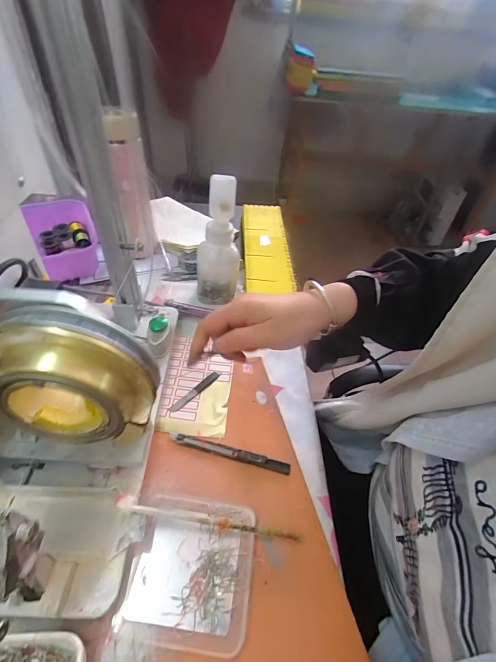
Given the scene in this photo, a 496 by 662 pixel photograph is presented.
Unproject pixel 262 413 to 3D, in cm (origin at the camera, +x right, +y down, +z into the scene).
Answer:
(1.8, 10.0, 40.6)

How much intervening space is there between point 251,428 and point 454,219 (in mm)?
2234

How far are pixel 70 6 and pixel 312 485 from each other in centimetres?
45.8

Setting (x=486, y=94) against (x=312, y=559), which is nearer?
(x=312, y=559)

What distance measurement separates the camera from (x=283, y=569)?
0.30 metres

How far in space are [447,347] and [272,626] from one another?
0.26 m

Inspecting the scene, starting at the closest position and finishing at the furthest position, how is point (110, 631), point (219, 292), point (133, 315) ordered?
1. point (110, 631)
2. point (133, 315)
3. point (219, 292)

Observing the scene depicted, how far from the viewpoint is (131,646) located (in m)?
0.26

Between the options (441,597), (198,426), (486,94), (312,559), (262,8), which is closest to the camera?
(441,597)

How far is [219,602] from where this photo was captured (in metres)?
0.28

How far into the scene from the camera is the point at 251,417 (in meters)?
0.40

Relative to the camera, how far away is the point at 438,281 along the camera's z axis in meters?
0.34

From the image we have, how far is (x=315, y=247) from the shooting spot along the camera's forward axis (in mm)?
2343

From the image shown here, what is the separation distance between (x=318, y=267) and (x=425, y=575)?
93.73 inches

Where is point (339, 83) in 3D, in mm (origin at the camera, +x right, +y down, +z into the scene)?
(384, -1038, 1403)

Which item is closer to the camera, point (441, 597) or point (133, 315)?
point (441, 597)

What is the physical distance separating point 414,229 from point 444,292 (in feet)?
6.36

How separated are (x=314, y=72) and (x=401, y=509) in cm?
158.7

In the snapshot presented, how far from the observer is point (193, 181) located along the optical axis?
186.3cm

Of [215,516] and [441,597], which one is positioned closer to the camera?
[441,597]

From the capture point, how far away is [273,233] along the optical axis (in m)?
0.66

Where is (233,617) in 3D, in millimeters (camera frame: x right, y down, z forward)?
(-11, 231, 270)

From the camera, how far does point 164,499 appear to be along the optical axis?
330 mm
